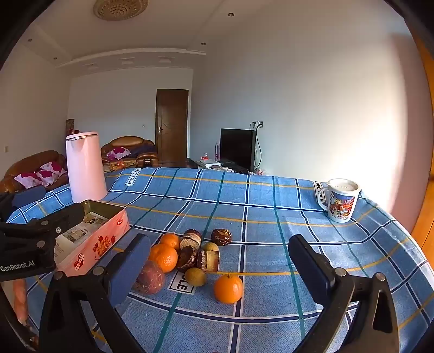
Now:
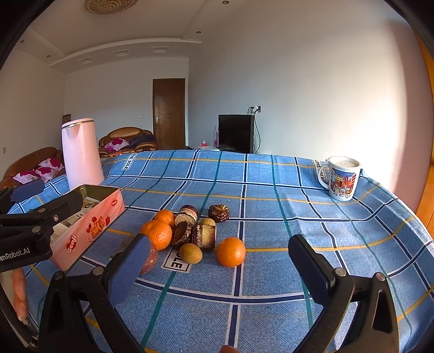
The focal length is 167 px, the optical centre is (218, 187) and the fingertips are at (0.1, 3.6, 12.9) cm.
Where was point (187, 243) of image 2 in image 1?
[192, 267]
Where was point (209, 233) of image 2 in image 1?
[213, 259]
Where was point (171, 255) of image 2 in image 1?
[177, 277]
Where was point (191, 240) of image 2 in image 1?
[196, 264]
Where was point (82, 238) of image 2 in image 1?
[88, 256]
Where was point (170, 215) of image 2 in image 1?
[175, 239]
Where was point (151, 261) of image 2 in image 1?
[159, 284]
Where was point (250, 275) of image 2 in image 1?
[250, 298]
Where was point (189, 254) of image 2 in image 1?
[194, 278]
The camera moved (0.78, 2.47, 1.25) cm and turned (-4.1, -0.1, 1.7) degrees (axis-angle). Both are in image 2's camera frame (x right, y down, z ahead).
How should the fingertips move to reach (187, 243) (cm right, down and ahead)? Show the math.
Same point in image 1: (192, 267)
Lens distortion: too large to triangulate
Depth ~ 20.3 cm
Right of the camera ~ -4.0 cm
Down from the camera ~ 7.2 cm
Offset = (right, down, depth) - fingertips = (-4.0, 7.2, 20.3) - (0.1, 3.6, 12.9) = (-4.1, 3.6, 7.4) cm
Would closing now pinch that exact spot? no
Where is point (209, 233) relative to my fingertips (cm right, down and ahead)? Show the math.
Same point in image 1: (213, 259)
Lens distortion: too large to triangulate
Depth ~ 21.4 cm
Right of the camera ~ -1.3 cm
Down from the camera ~ 6.1 cm
Offset = (right, down, depth) - fingertips = (-1.3, 6.1, 21.4) - (0.1, 3.6, 12.9) = (-1.4, 2.5, 8.5) cm
Would closing now pinch that exact spot? no
